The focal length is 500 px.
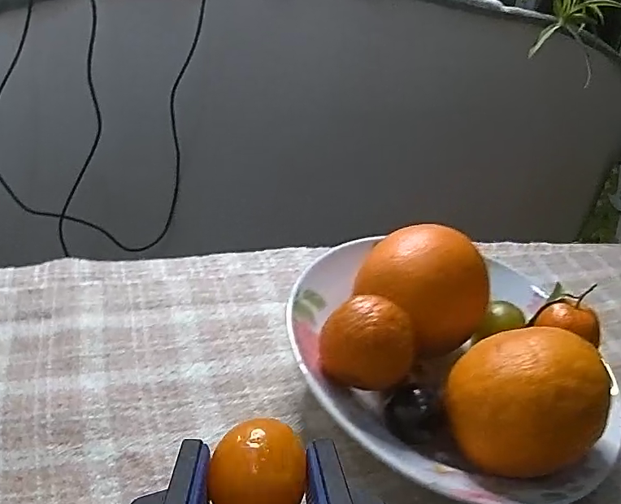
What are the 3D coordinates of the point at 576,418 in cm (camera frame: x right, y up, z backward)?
(9.8, -5.6, -15.6)

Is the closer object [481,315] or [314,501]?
[314,501]

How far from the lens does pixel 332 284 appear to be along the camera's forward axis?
255mm

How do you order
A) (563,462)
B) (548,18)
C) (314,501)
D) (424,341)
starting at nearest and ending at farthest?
(314,501) → (563,462) → (424,341) → (548,18)

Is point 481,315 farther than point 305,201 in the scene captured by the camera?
No

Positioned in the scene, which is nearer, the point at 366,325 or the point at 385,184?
the point at 366,325

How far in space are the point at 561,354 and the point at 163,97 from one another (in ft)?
1.500

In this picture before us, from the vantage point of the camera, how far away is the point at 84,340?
0.224 m

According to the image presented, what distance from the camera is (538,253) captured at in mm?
404

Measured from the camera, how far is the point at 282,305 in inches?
10.92

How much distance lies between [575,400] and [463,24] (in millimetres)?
564

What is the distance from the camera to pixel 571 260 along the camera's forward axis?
40.9 centimetres

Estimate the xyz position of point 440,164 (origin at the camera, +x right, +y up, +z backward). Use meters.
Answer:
(0.188, 0.129, -0.702)

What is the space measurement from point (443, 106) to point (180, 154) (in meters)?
0.351

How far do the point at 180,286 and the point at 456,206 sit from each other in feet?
1.900

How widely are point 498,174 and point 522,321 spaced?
565mm

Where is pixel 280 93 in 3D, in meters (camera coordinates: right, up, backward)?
(-0.031, 0.183, -0.555)

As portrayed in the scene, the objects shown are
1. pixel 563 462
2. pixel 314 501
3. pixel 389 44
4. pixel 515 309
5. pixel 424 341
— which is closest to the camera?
pixel 314 501

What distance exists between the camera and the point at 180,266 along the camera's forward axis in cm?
29.3

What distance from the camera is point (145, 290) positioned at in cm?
26.5

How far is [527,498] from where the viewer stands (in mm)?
159

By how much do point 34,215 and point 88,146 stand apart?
10.2 centimetres

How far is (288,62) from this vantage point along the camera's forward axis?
537 mm
